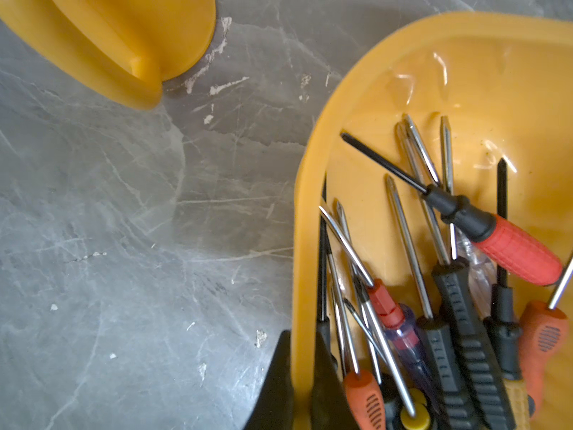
Query: Where along the depth axis is the surface at <427, 275>, counting from the camera? Measure in mm. Return JSON.
Result: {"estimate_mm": 140}
Query: Has the surface at <355, 234> got more than 100 mm of space between it and the camera? Return JSON.
Result: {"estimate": true}
Query: The surface at <357, 142> is how far from the camera? Measure in mm. Return JSON.
Result: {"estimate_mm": 130}
Query: Can you tell how far the surface at <260, 202> is from the camera? Measure in mm. Return JSON.
Result: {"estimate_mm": 165}
Query: Depth-wise, which is further back, the surface at <454, 282> or the surface at <232, 333>? Return JSON.
Result: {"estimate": "surface at <232, 333>"}
Query: Camera distance of the surface at <378, 170>? Measure in mm. Return JSON.
Result: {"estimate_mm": 137}
Query: How far is the surface at <427, 275> located from the surface at <378, 170>? Measure in mm. Return JSON.
Result: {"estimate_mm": 65}
